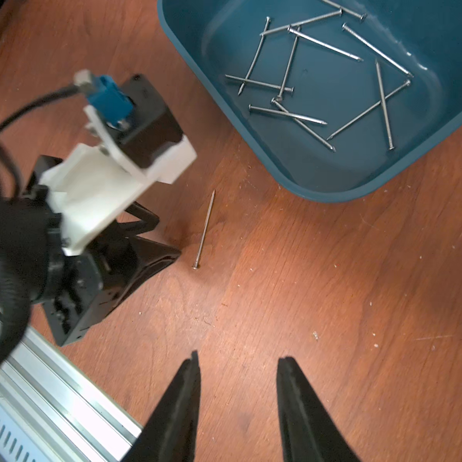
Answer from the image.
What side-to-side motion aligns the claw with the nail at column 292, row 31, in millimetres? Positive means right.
+46
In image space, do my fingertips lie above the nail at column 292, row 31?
no
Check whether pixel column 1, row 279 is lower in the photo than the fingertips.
no
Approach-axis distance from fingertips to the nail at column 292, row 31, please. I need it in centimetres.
23.2
